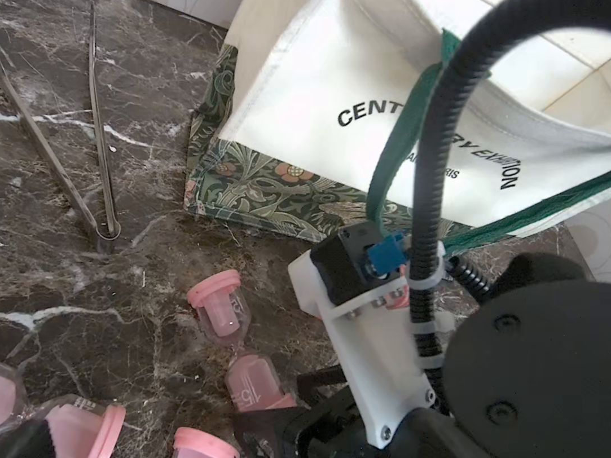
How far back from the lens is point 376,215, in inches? Around 11.3 in.
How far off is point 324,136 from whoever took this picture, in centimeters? 29.0 cm from the camera.
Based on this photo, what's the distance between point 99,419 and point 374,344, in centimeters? My estimate is 15.6 cm.
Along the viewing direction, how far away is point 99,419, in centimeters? About 19.7 cm from the camera.
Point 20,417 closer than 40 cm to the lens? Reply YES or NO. YES
